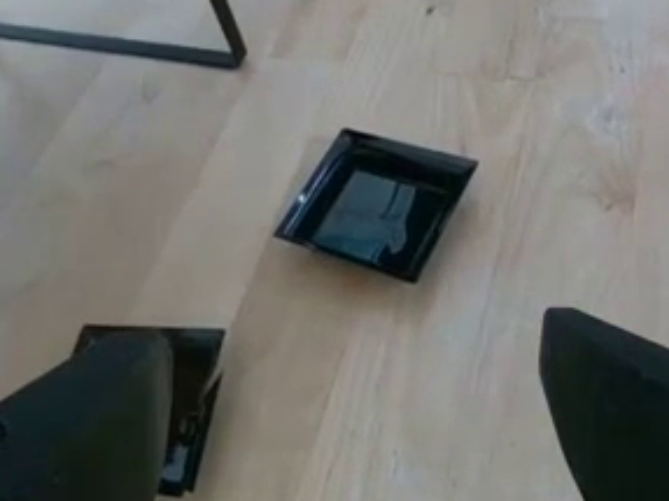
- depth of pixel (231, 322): 30.2 cm
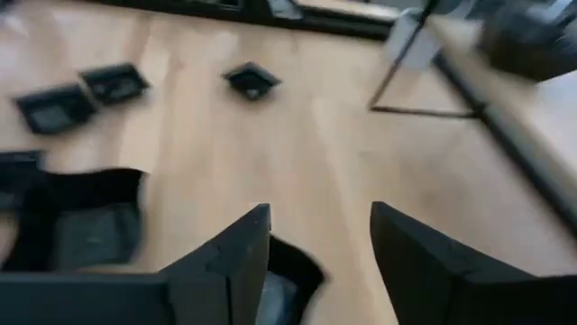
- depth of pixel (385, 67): 54.3 cm
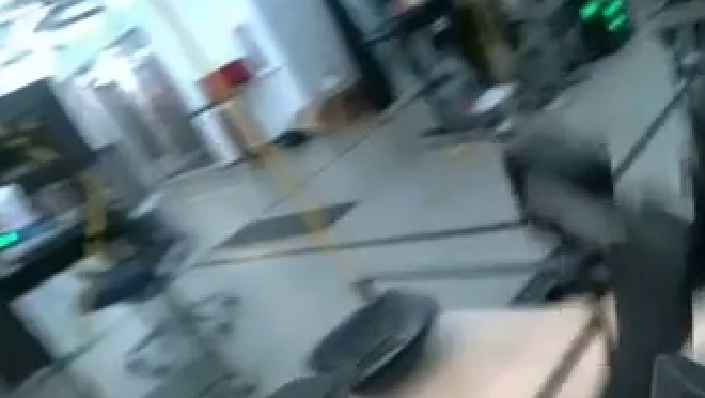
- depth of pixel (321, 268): 378.5 cm
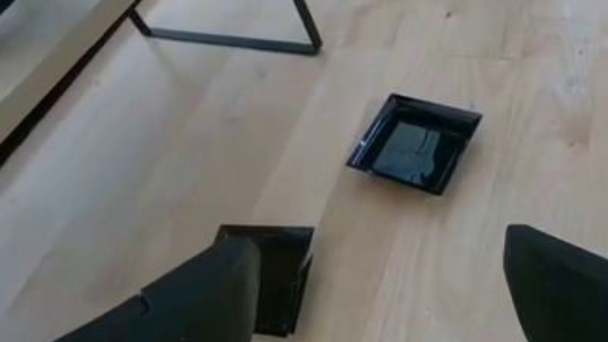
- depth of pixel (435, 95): 33.4 cm
